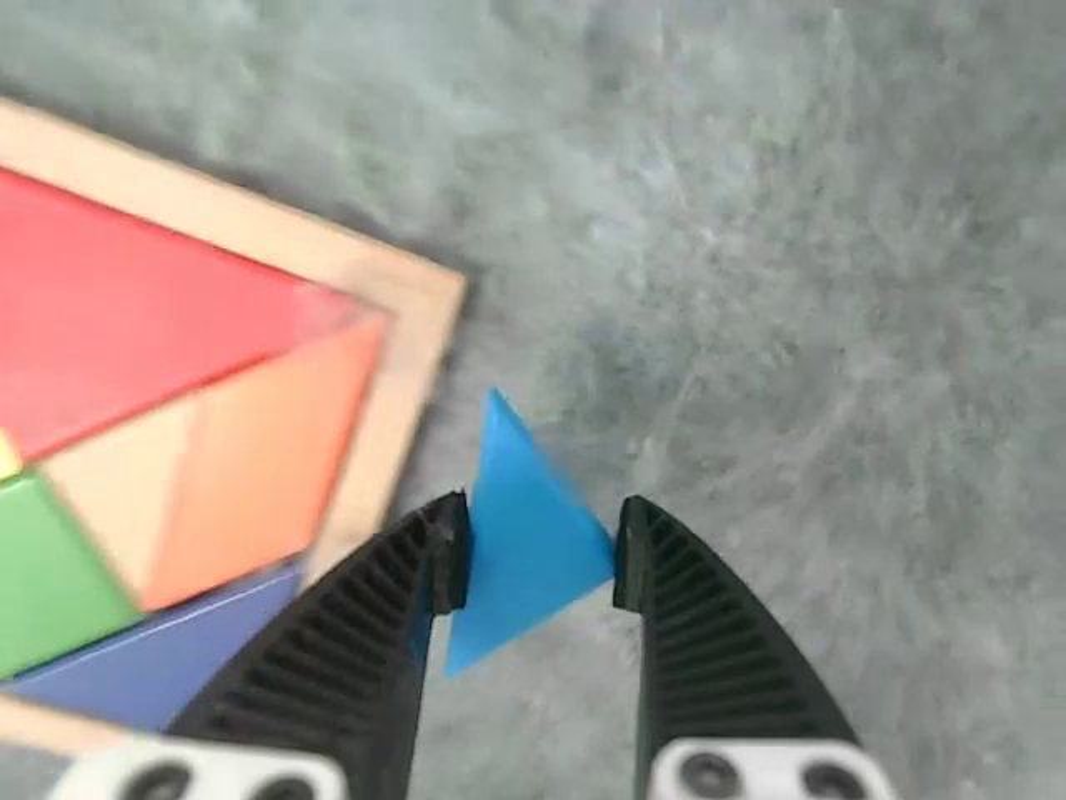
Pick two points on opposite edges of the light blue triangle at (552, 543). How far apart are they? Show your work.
Physical span ~ 2.3 cm
Endpoints: (470, 531), (612, 552)
Apparent span = sqrt((612 - 470)**2 + (552 - 531)**2) = 144 px
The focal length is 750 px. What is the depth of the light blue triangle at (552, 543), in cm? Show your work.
Depth = focal length * physical span / apparent span = 750 * 2.3 / 144 = 12.0 cm
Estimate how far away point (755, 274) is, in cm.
14.0
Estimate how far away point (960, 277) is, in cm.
14.2
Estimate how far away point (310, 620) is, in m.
0.10
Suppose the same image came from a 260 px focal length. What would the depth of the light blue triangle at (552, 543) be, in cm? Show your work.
Depth = focal length * physical span / apparent span = 260 * 2.3 / 144 = 4.2 cm
